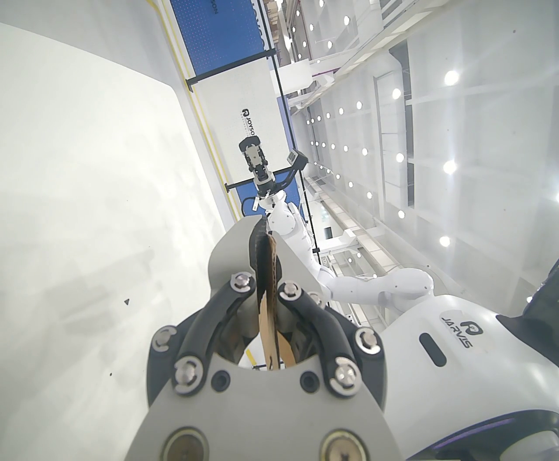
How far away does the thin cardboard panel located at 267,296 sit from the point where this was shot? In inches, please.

approximately 4.4 inches

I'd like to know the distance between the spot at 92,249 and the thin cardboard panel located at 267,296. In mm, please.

approximately 243 millimetres

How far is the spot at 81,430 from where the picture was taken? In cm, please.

approximately 16.9 centimetres

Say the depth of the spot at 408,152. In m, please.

approximately 4.449 metres

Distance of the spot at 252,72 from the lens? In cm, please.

approximately 256.1 centimetres

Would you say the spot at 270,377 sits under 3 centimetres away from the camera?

no

